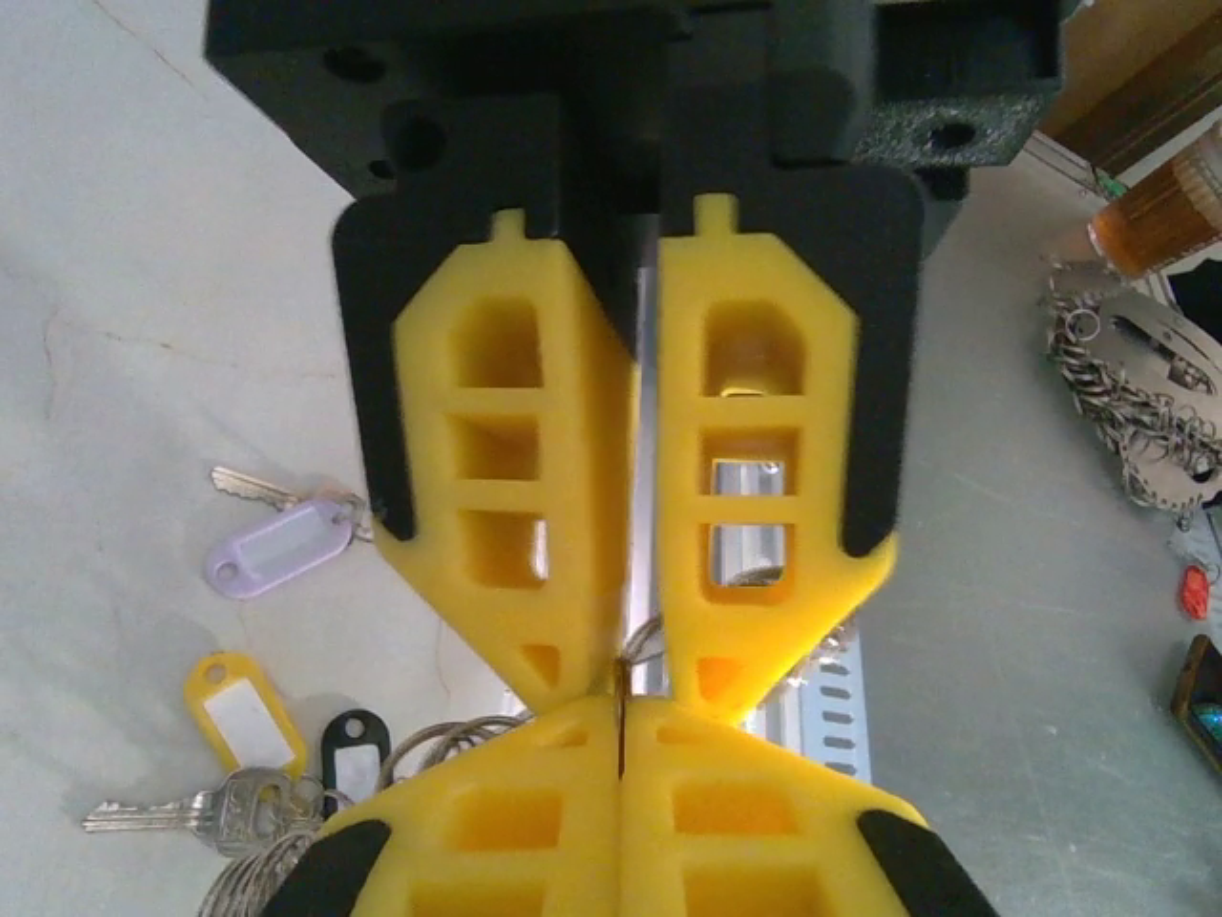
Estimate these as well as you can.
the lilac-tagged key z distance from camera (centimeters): 26.5
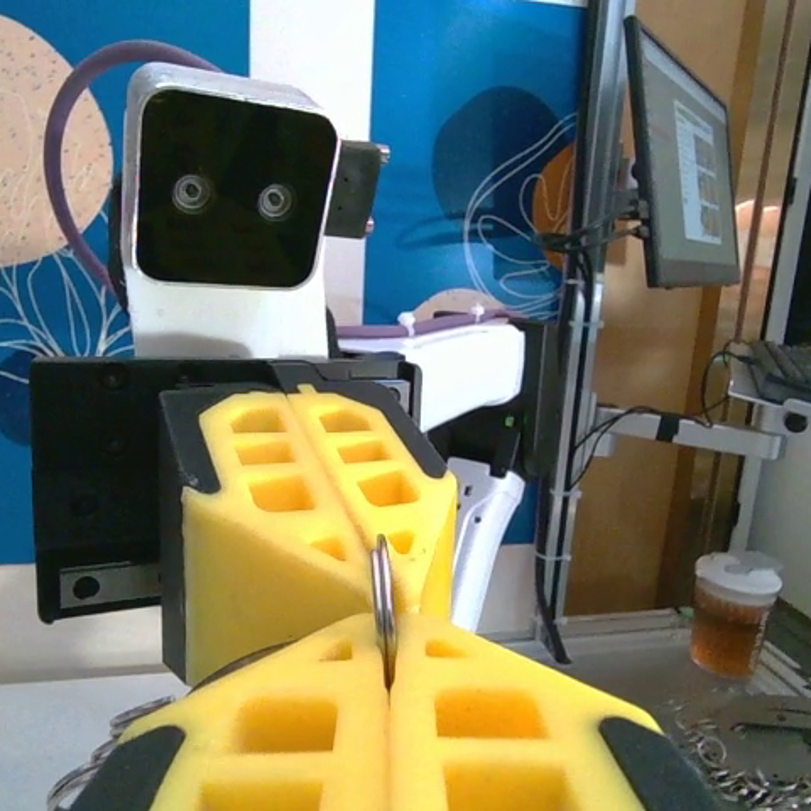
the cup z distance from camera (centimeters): 74.6
